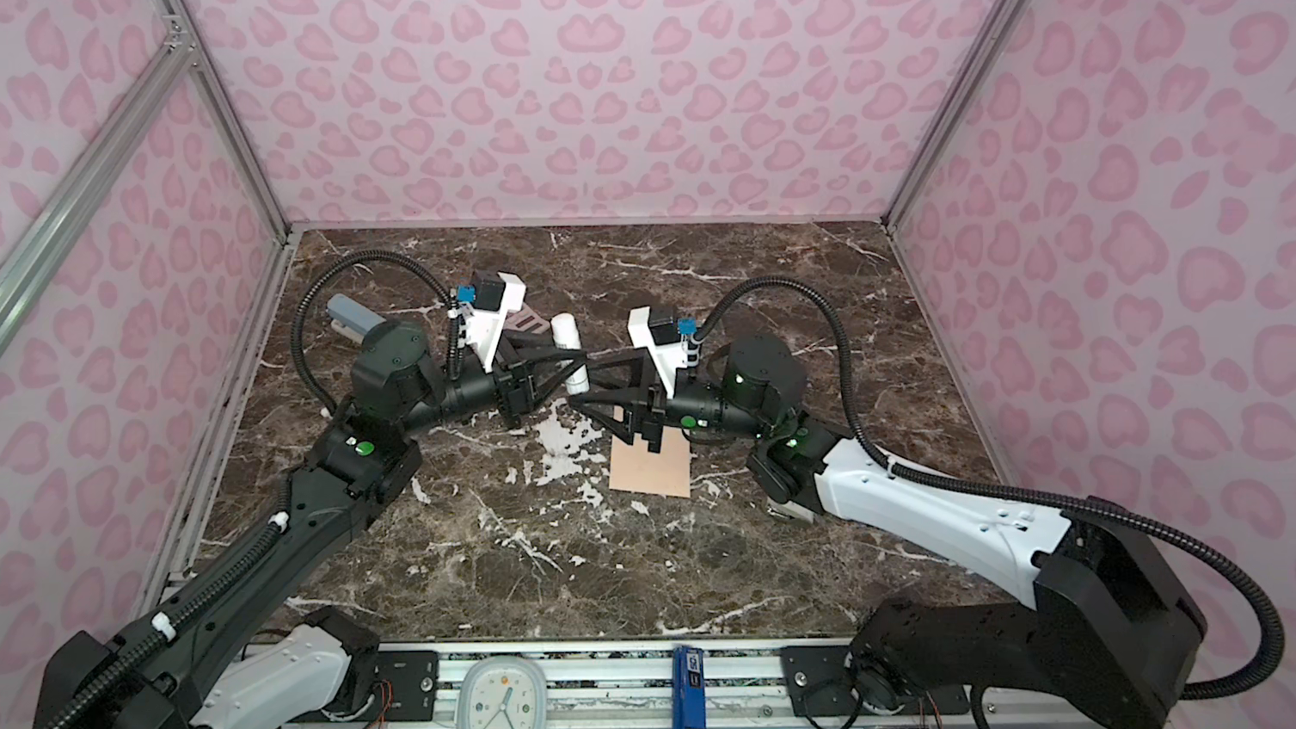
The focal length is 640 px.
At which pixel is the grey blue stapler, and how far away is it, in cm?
(352, 319), 103.0 cm
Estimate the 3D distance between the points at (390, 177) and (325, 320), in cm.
28.9
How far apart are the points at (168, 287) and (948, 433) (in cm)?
117.1
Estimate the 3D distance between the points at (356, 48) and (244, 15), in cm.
16.2
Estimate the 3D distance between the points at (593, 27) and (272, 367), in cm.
73.6
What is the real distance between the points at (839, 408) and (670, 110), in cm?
54.8
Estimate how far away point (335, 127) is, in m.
1.106
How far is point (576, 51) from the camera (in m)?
1.008
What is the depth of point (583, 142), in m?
1.132
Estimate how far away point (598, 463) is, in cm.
92.7
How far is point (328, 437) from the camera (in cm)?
57.7
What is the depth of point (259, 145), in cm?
113.4
